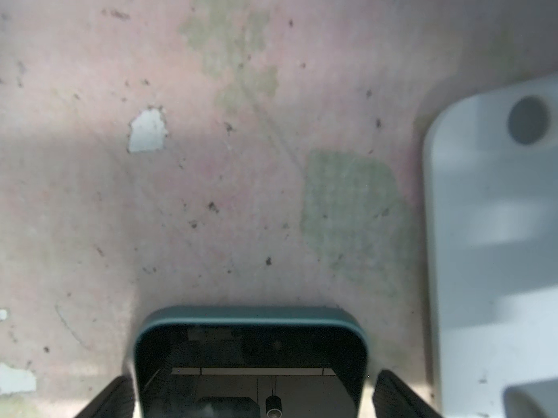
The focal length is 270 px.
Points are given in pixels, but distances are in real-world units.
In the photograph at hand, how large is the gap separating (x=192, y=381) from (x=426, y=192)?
0.089m

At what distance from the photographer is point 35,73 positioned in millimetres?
65

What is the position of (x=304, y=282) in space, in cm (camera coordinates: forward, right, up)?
(8.7, 0.8, -2.2)

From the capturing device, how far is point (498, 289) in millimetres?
95

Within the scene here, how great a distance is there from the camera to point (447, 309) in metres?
0.091

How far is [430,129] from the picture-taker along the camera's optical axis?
0.081 meters

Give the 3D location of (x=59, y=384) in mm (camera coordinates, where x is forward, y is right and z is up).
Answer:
(83, -77, -57)

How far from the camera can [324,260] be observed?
86 mm

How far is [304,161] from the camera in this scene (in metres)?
0.079

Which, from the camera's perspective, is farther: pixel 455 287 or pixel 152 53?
pixel 455 287

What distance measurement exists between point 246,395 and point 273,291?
33 mm

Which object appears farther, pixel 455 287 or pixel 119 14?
pixel 455 287

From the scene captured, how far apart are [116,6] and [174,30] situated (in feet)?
0.046

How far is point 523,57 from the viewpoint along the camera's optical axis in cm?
8.1

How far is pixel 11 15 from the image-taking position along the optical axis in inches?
2.43

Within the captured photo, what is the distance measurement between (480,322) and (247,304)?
0.251 feet

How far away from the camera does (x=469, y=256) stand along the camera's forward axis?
0.297 ft

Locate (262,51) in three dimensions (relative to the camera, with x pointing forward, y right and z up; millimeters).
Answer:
(71, -4, 37)

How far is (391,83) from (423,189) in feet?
0.096
